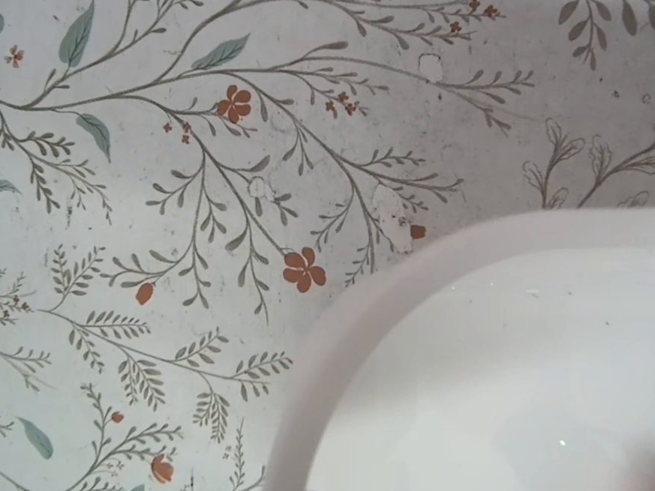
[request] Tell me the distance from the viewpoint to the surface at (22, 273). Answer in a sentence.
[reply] The camera is 258 millimetres from the surface at (22, 273).
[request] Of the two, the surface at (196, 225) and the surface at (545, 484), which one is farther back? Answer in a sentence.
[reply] The surface at (196, 225) lies farther out.
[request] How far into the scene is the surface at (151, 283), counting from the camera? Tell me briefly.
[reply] 240 millimetres from the camera.
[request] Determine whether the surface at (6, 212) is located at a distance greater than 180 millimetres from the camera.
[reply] Yes
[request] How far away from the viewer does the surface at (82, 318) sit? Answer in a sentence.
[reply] It's 250 millimetres away.
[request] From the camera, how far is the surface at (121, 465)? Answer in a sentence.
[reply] It's 249 millimetres away.
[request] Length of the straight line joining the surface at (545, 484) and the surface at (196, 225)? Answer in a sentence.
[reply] It comes to 167 millimetres.
